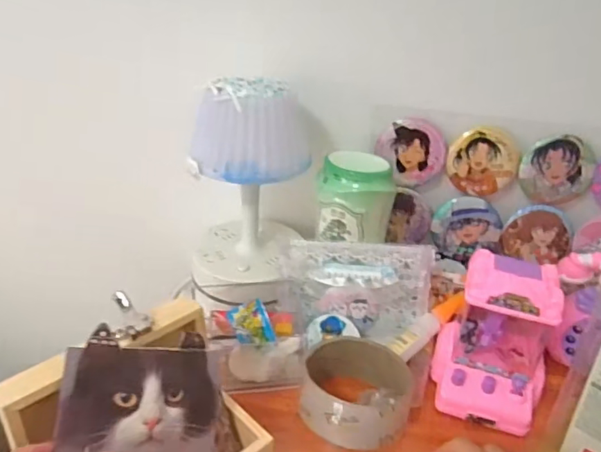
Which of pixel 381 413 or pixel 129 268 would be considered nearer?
pixel 381 413

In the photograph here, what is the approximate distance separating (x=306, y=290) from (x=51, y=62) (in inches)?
21.25

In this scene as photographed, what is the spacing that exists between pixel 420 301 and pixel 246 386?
0.190 metres

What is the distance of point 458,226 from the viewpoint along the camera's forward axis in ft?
1.874

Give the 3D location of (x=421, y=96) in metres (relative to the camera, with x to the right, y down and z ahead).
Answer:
(0.179, -0.192, 0.780)

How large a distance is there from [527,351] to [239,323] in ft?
0.877

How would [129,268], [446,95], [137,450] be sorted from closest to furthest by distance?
[137,450] < [446,95] < [129,268]

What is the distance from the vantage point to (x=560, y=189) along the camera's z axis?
535 millimetres

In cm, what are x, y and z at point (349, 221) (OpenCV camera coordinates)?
(4.7, -0.4, 50.4)

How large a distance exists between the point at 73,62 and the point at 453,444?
2.378 ft

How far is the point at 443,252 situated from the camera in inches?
23.15

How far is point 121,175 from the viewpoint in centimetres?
87.6

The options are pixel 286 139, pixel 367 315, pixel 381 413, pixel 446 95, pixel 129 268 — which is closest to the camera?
pixel 381 413

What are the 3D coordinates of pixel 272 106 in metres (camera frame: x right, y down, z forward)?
(-0.025, -0.105, 0.463)

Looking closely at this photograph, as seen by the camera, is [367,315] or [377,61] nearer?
[367,315]

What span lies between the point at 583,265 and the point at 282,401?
305 millimetres

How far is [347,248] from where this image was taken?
0.514m

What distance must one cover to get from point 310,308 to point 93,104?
20.16 inches

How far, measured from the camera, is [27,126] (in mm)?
780

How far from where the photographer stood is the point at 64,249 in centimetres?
85.5

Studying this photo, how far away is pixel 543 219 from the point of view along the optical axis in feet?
1.808

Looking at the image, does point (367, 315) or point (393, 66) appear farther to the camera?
point (393, 66)

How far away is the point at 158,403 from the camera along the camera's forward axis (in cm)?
36.4
